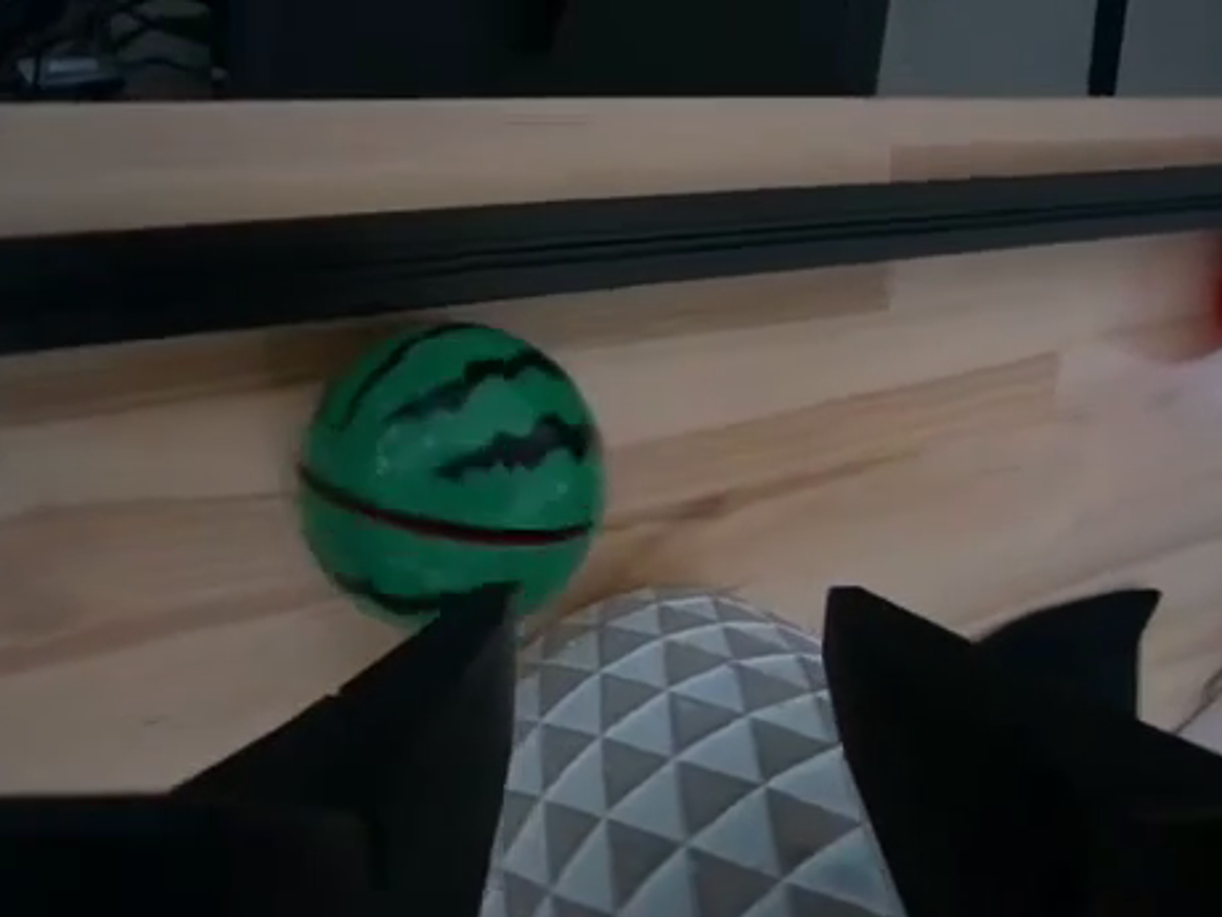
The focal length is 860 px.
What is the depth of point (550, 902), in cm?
16.3
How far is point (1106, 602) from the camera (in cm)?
33.5
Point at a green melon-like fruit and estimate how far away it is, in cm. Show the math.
Location: (449, 465)
Edges: (303, 488), (601, 454)
Apparent size = sqrt((601 - 303)**2 + (488 - 454)**2) = 300 px
Actual size ~ 6.2 cm
Depth = focal length * actual size / apparent size = 860 * 6.2 / 300 = 17.8 cm
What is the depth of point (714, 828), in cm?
15.6
